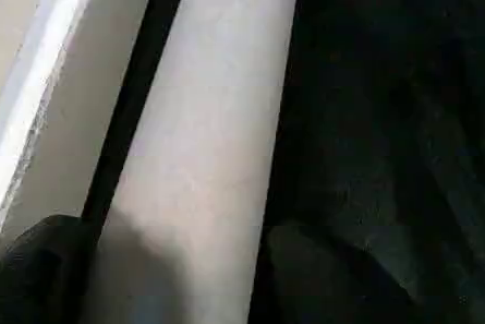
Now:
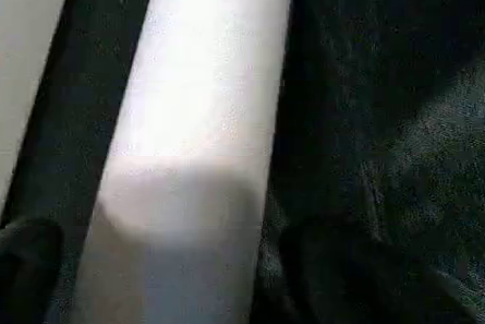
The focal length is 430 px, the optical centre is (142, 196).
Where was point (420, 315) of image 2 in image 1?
on the gripper
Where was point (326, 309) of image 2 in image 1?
on the gripper
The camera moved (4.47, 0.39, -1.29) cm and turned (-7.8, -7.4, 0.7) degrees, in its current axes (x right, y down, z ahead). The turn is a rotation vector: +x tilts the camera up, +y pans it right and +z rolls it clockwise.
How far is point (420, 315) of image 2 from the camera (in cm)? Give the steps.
Same point in image 1: it moves with the camera, so can't triangulate
Depth ~ 6.5 cm
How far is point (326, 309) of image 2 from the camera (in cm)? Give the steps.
Same point in image 1: it moves with the camera, so can't triangulate
Depth ~ 7.8 cm
